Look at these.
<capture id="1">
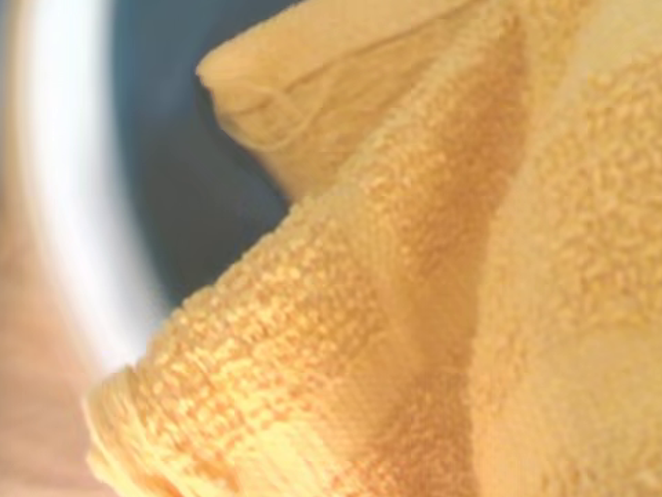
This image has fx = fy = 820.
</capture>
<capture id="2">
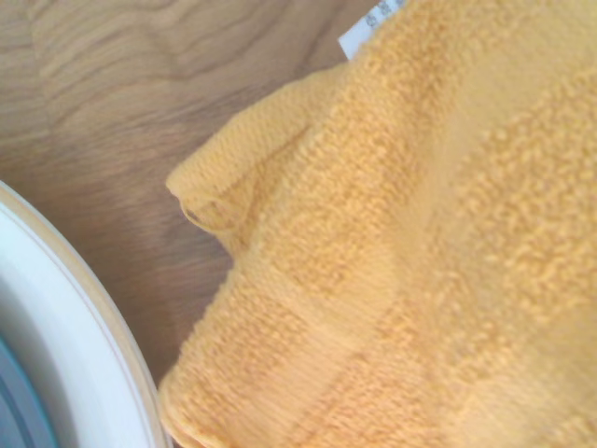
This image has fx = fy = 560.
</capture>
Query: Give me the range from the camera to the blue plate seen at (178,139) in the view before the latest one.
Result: The z-distance from the camera to the blue plate seen at (178,139) in the view before the latest one is 0.187 metres.
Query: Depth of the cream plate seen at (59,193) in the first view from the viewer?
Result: Looking through the camera, the cream plate seen at (59,193) in the first view is about 0.186 metres away.
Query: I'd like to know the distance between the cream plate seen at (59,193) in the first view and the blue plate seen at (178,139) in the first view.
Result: From the cream plate seen at (59,193) in the first view to the blue plate seen at (178,139) in the first view it is 0.029 metres.
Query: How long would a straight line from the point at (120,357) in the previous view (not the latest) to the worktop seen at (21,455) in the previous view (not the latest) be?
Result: Between the point at (120,357) in the previous view (not the latest) and the worktop seen at (21,455) in the previous view (not the latest), the distance is 0.030 metres.
